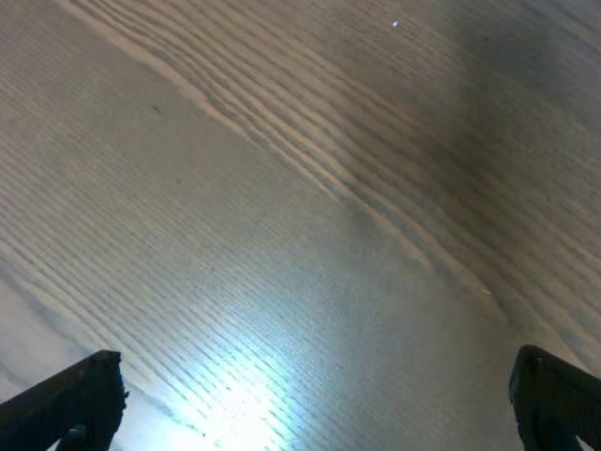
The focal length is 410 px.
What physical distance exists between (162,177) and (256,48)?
115 millimetres

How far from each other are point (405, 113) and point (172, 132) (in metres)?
0.17

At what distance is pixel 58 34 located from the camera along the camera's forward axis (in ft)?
1.01

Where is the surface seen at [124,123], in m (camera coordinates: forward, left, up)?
(0.299, 0.129, 0.075)

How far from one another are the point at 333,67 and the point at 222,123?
0.09 meters

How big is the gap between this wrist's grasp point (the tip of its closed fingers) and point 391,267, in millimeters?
193

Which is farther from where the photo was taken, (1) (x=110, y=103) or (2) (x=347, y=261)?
(1) (x=110, y=103)

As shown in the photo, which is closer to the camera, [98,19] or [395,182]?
[395,182]

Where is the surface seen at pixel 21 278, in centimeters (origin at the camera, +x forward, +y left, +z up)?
(29.7, 20.3, -3.9)

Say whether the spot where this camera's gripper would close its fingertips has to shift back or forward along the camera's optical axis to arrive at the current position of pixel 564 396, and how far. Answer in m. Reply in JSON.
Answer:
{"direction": "back", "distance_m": 0.019}

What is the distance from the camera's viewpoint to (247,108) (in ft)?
0.96

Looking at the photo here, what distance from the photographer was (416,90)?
0.28 meters

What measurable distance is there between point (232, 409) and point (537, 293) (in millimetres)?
223

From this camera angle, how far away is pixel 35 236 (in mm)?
298

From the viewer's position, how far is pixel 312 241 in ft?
0.93

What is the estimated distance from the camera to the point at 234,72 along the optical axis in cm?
29.5

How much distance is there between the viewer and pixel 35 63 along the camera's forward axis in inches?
12.08

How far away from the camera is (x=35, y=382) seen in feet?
0.96

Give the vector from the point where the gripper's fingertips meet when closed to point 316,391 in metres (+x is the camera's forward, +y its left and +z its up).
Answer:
(0.181, -0.010, -0.079)

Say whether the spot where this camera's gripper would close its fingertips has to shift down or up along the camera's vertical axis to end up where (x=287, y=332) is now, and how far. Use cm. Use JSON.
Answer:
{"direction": "down", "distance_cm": 4.0}

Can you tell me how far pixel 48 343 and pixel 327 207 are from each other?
0.732ft

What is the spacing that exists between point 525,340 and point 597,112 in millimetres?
165

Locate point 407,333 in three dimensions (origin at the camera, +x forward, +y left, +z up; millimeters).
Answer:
(274, -73, -73)

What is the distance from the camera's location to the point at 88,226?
296 millimetres

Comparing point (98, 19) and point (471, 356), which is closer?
point (471, 356)
